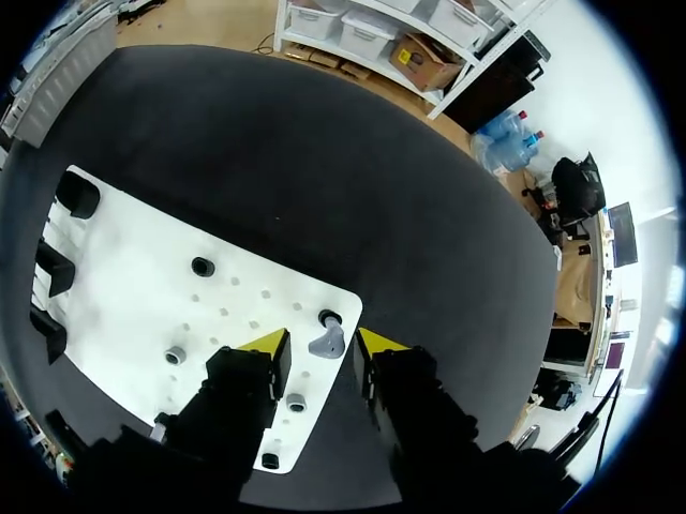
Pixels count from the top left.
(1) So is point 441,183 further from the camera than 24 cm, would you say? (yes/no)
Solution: no
